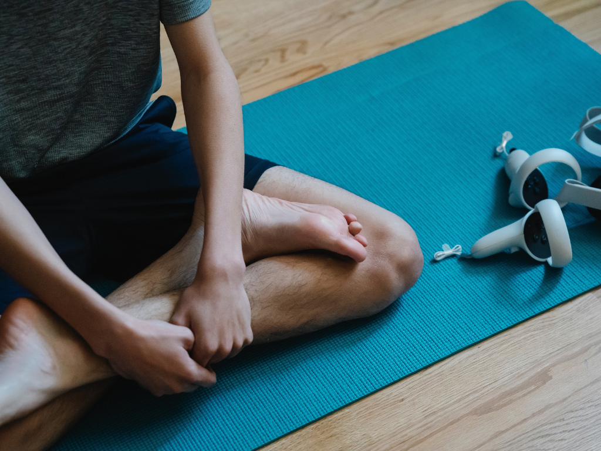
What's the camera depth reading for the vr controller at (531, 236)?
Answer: about 1.047 metres
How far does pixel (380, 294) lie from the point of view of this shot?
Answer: about 0.965 metres
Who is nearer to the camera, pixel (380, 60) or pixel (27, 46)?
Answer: pixel (27, 46)
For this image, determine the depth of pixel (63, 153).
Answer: about 0.918 metres
